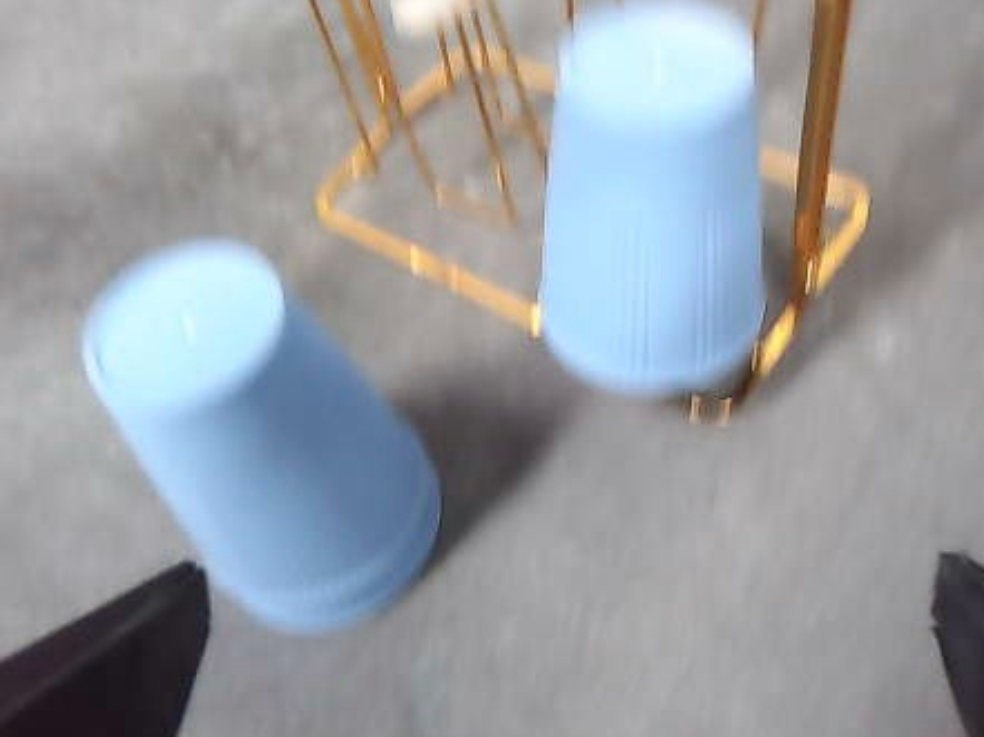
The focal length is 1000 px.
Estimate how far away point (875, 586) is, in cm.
33.6
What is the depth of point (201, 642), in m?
0.122
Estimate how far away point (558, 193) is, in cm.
30.5
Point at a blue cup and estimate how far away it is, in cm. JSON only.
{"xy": [297, 481], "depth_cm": 29.6}
